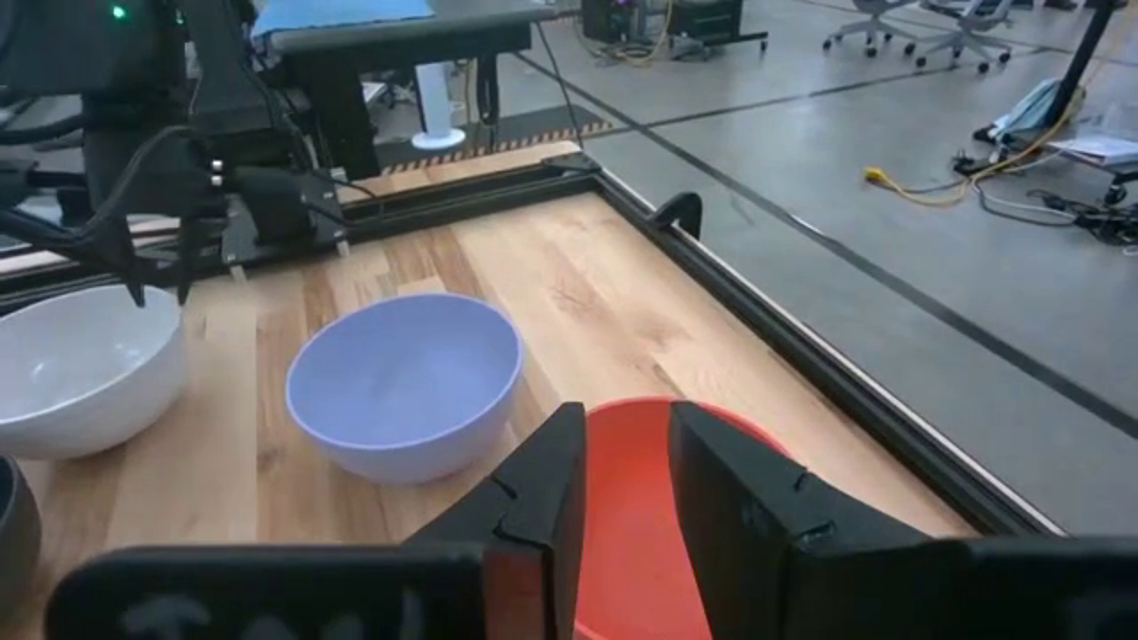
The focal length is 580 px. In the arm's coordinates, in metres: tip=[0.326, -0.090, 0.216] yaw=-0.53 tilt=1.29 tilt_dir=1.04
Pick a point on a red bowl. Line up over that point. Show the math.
Red bowl: pixel (626, 489)
Going straight down, the gripper lands: below the image
Offset right in the image ≈ 0.025 m
Offset up in the image ≈ 0.149 m
Image right, in the arm's axes = (cos(yaw), sin(yaw)) = (cos(-0.53), sin(-0.53)) = (0.863, -0.506)
Image up, in the arm's axes = (-sin(yaw), cos(yaw)) = (0.506, 0.863)
Move = offset right × image right + offset up × image up = 0.025 × (0.863, -0.506) + 0.149 × (0.506, 0.863) = (0.097, 0.116) m
New position = tip + move = (0.326, -0.090) + (0.097, 0.116) = (0.423, 0.026) m
Distance to move = √(0.097² + 0.116²) = 0.151 m
Already lined up (within 0.02 m)? 0.151 ≥ 0.02, so no
